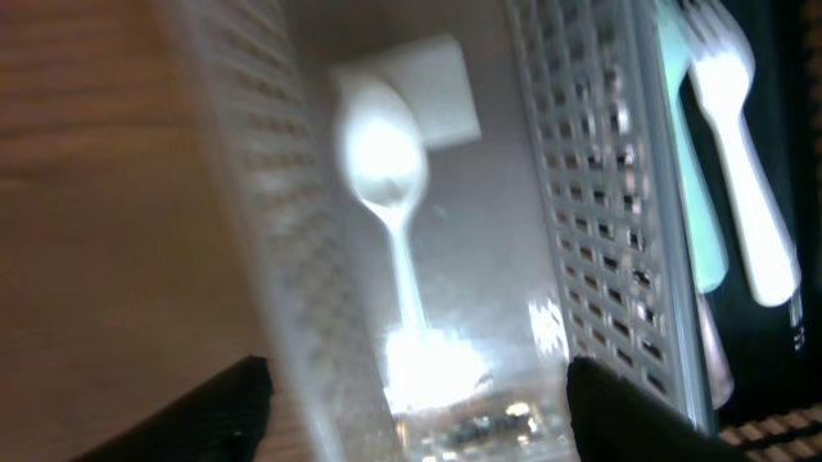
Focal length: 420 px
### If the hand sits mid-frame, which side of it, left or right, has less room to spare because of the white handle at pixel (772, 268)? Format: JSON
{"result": "right"}

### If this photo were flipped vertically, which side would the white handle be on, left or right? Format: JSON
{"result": "right"}

